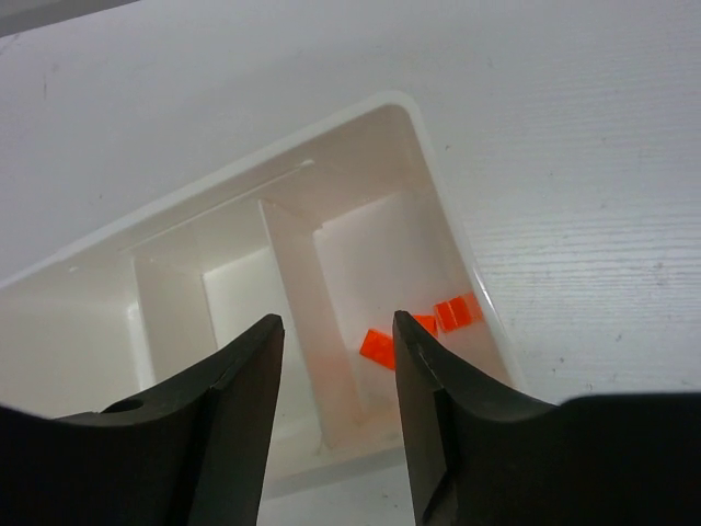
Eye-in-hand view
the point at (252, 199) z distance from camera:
23cm.
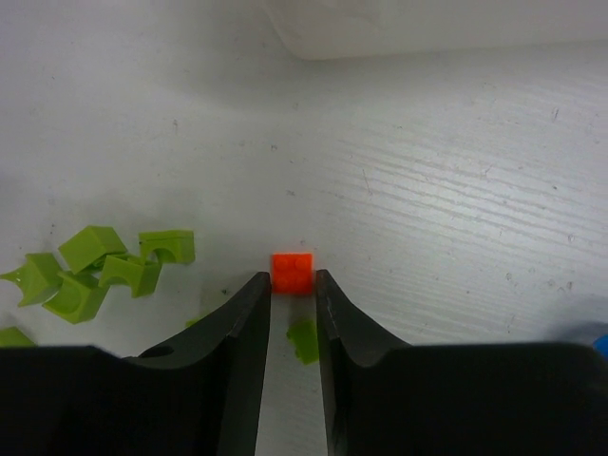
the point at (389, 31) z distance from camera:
13cm.
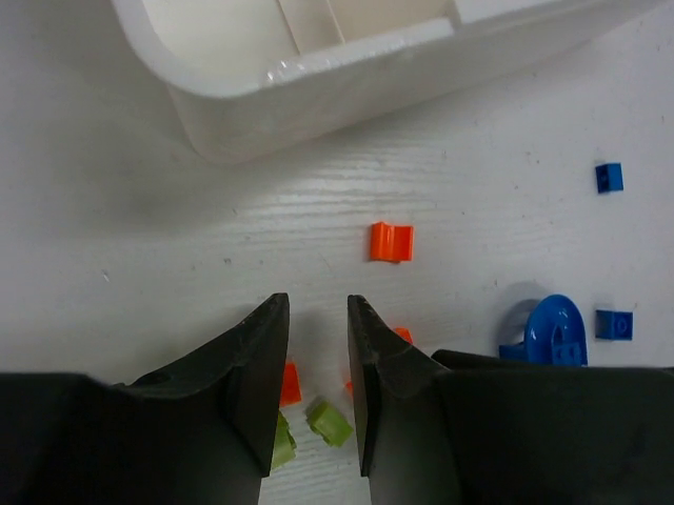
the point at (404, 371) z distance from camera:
8cm.
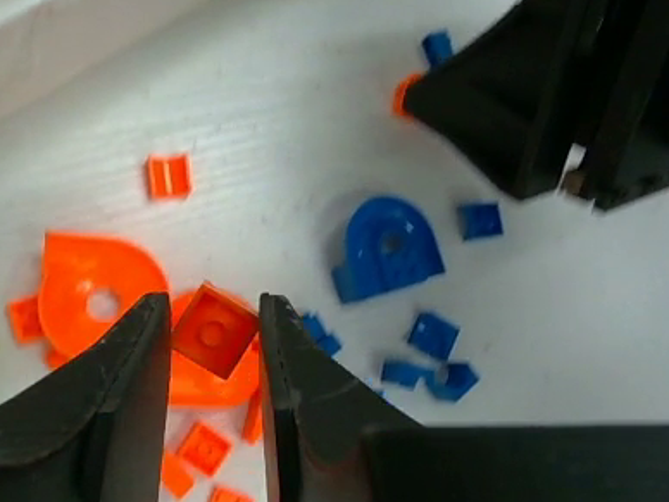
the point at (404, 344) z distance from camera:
30cm.
